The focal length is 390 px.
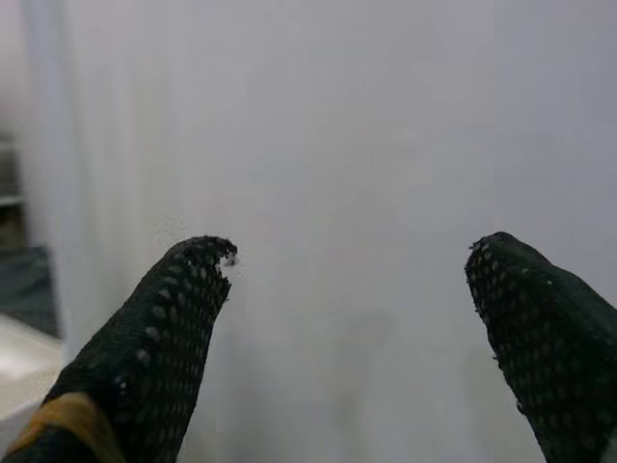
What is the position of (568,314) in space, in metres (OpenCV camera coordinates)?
(0.044, 0.015, 0.066)

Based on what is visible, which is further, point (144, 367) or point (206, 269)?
point (206, 269)

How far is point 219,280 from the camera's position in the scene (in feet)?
0.293

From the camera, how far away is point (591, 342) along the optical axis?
0.203 feet

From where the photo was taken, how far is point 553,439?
0.225ft

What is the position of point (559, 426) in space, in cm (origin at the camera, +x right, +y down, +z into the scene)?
(4.2, 3.4, 6.7)

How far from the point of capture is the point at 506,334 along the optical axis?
0.266 feet

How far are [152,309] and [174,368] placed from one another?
0.42 inches

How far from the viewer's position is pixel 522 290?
3.01 inches

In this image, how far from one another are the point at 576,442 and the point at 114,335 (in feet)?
0.249

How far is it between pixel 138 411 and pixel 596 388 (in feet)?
0.228

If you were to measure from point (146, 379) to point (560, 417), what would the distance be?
0.068m

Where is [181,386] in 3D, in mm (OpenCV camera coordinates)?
(-22, 27, 67)

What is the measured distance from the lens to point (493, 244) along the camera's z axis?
0.292 ft

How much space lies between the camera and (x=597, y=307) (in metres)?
0.065

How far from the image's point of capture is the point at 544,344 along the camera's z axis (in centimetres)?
7.0

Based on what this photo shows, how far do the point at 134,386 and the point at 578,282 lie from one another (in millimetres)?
76

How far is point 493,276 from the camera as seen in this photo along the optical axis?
0.087m
